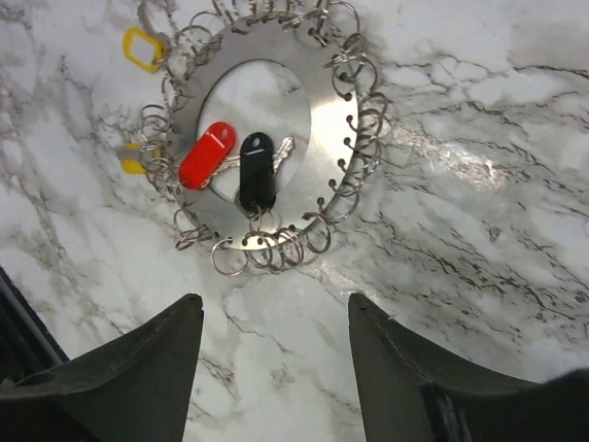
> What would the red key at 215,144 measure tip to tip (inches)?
About 1.9 inches
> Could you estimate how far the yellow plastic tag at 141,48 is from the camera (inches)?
About 11.5 inches
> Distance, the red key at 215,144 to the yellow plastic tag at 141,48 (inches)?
About 4.3 inches
